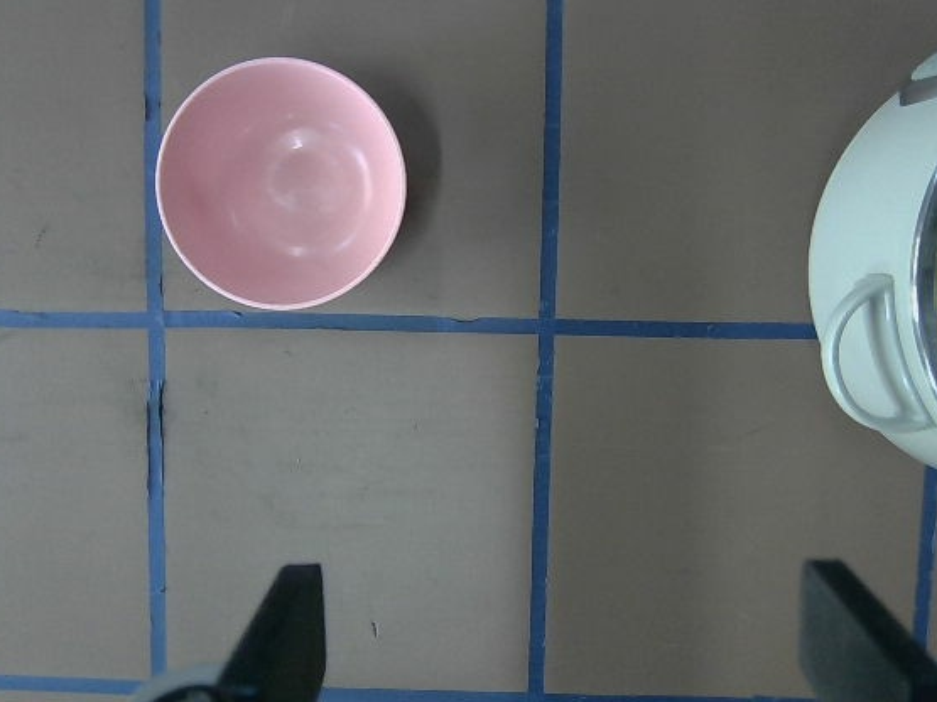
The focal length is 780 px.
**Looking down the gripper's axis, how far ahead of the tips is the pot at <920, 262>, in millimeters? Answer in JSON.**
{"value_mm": 194}

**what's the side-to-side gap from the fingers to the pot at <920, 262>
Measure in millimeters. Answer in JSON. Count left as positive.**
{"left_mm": -177}

